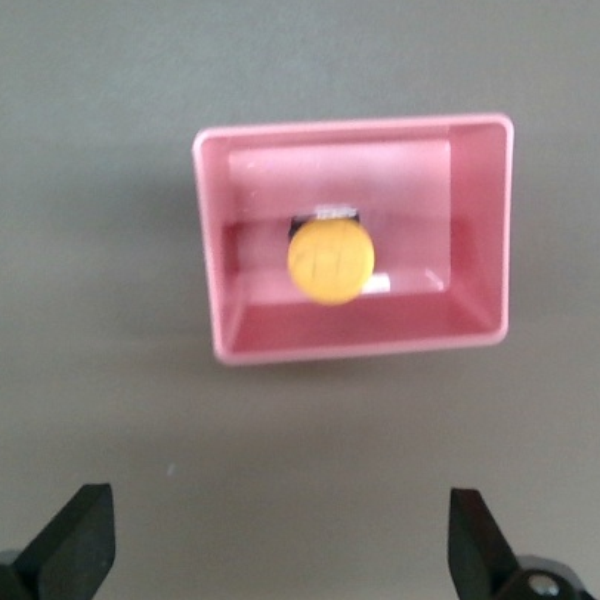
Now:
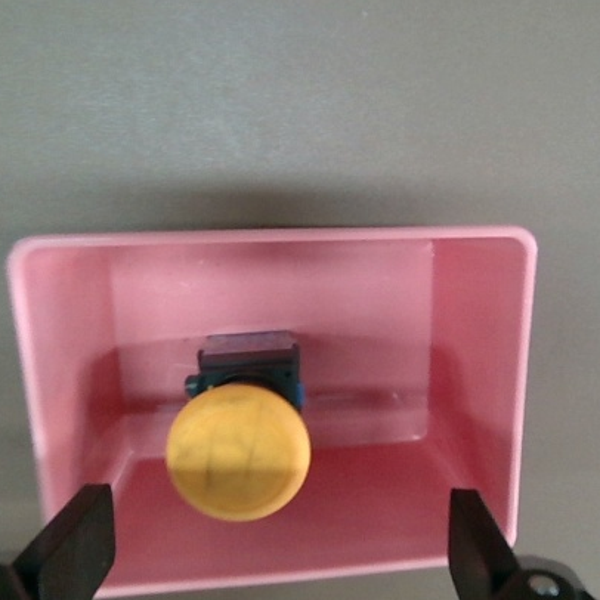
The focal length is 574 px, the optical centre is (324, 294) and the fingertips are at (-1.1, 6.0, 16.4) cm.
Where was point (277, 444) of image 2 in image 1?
[355, 250]
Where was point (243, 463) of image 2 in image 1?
[334, 261]
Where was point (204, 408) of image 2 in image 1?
[310, 231]
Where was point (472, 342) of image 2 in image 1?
[475, 204]
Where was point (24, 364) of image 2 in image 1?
[203, 210]
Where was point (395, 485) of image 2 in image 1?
[428, 311]
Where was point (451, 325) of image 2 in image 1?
[462, 195]
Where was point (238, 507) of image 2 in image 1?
[331, 291]
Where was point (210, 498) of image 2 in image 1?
[314, 285]
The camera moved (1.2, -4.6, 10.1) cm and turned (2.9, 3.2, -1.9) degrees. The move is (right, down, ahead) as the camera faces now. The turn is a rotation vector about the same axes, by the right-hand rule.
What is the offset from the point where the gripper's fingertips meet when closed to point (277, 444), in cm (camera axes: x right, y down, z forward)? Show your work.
Match in image 1: (355, 250)
Lens distortion: small
With the camera's turn undone = (355, 250) rotated by (-2.9, -3.2, 1.9) degrees = (324, 280)
Shift in y = 280 - 444 = -164 px
Pixels from centre = 280 - 294 = -14 px
Depth = (focal length * move down - pixels from centre * move ahead) / shift = (574 * (-4.6) - (-14) * 10.1) / (-164) = (-2640.4 - (-141.4)) / (-164) = -2499 / (-164) = 15.2 cm
Right of the camera = (x - centre x) * depth / focal length = (277 - 324) * 15.2 / 574 = -1.2 cm
Down from the camera = (y - centre y) * depth / focal length = (444 - 294) * 15.2 / 574 = 4.0 cm
Offset = (right, down, depth) - fingertips = (-1.2, 4.0, 15.2) - (-1.1, 6.0, 16.4) = (-0.1, -2.0, -1.2) cm
Between the fingers? no
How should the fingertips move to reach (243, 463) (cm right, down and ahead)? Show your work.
Match in image 1: (334, 261)
Lens distortion: small
With the camera's turn undone = (334, 261) rotated by (-2.9, -3.2, 1.9) degrees = (303, 290)
Shift in y = 290 - 463 = -173 px
Pixels from centre = 290 - 294 = -4 px
Depth = (focal length * move down - pixels from centre * move ahead) / shift = (574 * (-4.6) - (-4) * 10.1) / (-173) = (-2640.4 - (-40.4)) / (-173) = -2600 / (-173) = 15.0 cm
Right of the camera = (x - centre x) * depth / focal length = (243 - 324) * 15.0 / 574 = -2.1 cm
Down from the camera = (y - centre y) * depth / focal length = (463 - 294) * 15.0 / 574 = 4.4 cm
Offset = (right, down, depth) - fingertips = (-2.1, 4.4, 15.0) - (-1.1, 6.0, 16.4) = (-1.0, -1.6, -1.4) cm
Between the fingers? maybe
